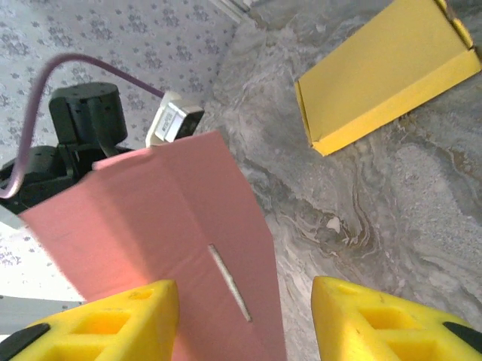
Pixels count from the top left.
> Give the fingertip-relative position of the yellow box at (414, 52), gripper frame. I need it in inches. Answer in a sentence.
Measured from the fingertips in the gripper frame, the yellow box at (414, 52) lies 7.6 inches to the right, 2.5 inches up and 11.3 inches forward.
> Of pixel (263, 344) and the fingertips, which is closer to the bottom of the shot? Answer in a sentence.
Pixel (263, 344) is closer to the bottom edge than the fingertips.
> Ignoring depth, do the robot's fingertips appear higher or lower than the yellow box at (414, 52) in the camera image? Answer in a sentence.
The robot's fingertips are lower in the camera image.
